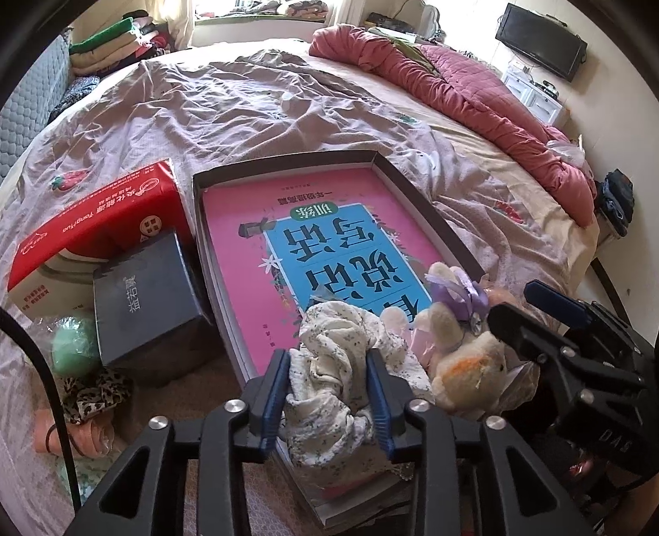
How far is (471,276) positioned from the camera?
23.2 centimetres

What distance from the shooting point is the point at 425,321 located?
164mm

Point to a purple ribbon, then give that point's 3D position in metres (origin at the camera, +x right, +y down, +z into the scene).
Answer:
(459, 289), at (0.080, 0.012, 0.146)

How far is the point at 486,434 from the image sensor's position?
5.5cm

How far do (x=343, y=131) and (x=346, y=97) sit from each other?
0.22m

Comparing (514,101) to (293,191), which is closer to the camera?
(293,191)

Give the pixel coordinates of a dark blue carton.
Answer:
(149,298)

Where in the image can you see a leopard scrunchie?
(93,391)

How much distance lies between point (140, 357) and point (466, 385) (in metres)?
0.18

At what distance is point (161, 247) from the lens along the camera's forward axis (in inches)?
5.67

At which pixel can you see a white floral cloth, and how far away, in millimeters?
[332,374], 104 millimeters

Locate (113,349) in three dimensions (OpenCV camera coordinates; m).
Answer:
(-0.123, 0.043, 0.104)

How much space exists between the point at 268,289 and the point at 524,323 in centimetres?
17.4

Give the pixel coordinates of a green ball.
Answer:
[73, 344]

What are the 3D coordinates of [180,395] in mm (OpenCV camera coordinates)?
(-106, 88, 145)

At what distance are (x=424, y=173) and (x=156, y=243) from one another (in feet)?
1.13

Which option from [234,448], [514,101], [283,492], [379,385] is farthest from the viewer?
[514,101]

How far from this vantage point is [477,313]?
14.6cm

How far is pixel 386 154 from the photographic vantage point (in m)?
0.37

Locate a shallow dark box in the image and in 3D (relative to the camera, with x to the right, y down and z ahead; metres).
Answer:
(421,196), at (0.101, -0.081, 0.267)

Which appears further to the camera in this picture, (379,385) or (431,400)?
(431,400)

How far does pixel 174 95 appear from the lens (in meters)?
0.38

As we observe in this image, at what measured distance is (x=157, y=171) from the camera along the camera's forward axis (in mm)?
160
